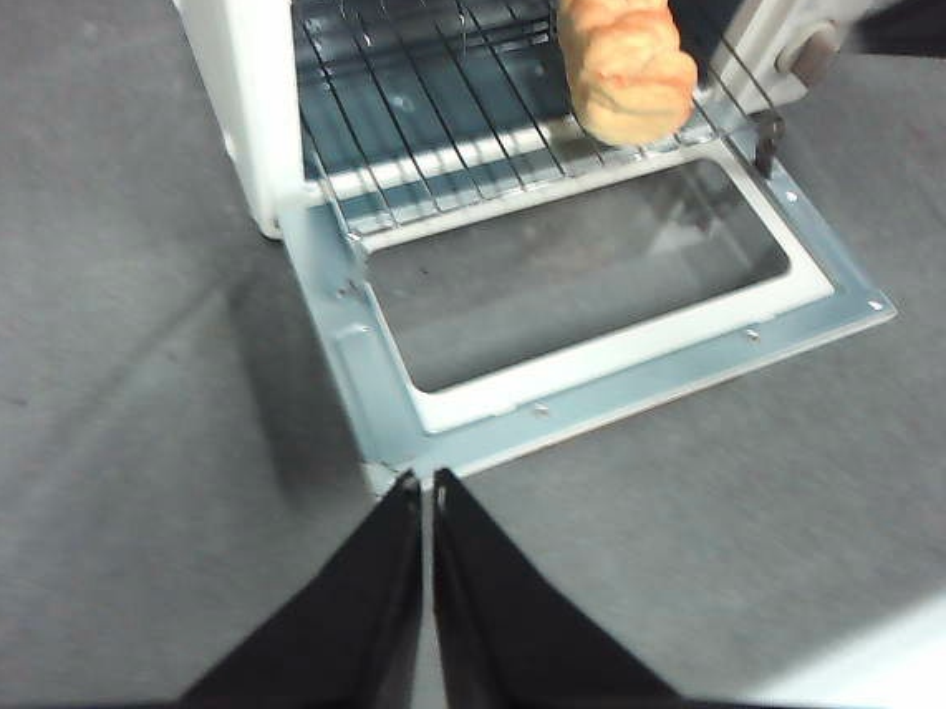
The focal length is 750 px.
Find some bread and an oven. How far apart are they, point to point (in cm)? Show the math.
Bread: pixel (632, 78), depth ~ 37.9 cm
Oven: pixel (521, 282), depth ~ 43.3 cm
Difference in the image plane ~ 11.2 cm
Depth difference = 43.3 - 37.9 = 5.4 cm
Distance = sqrt(difference in the image plane**2 + depth difference**2) = sqrt(11.2**2 + 5.4**2) = 12.4 cm
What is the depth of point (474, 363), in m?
0.41
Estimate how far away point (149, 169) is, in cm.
44.8
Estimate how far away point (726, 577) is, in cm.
36.3
